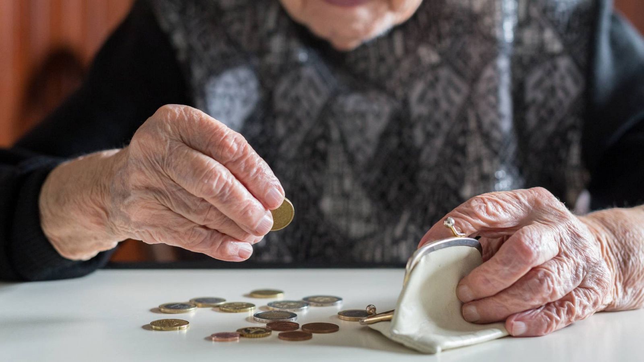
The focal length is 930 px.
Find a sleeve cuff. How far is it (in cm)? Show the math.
Location: (34, 237)
Edge pixels: (22, 165), (54, 278)
Apparent size = √((54 − 22)² + (278 − 165)²) = 117 px
True size ≈ 8.4 cm
Distance from the camera = focal length × true size ÷ apparent size = 930 × 8.4 ÷ 117 = 66.8 cm
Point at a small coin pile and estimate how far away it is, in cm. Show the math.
Location: (272, 316)
Edge pixels: (150, 322), (374, 314)
Apparent size = √((374 − 150)² + (322 − 314)²) = 224 px
True size ≈ 13.1 cm
Distance from the camera = focal length × true size ÷ apparent size = 930 × 13.1 ÷ 224 = 54.4 cm
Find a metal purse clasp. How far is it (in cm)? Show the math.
Location: (419, 256)
Edge pixels: (360, 323), (458, 232)
Apparent size = √((458 − 360)² + (323 − 232)²) = 134 px
True size ≈ 7.3 cm
Distance from the camera = focal length × true size ÷ apparent size = 930 × 7.3 ÷ 134 = 50.7 cm
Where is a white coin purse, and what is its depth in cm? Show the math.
Location: (437, 300)
Edge pixels: (423, 352), (455, 237)
Apparent size = √((455 − 423)² + (352 − 237)²) = 119 px
True size ≈ 6.4 cm
Distance from the camera = focal length × true size ÷ apparent size = 930 × 6.4 ÷ 119 = 50.0 cm
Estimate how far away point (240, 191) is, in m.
0.51
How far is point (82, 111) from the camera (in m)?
0.87
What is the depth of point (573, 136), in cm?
89.0
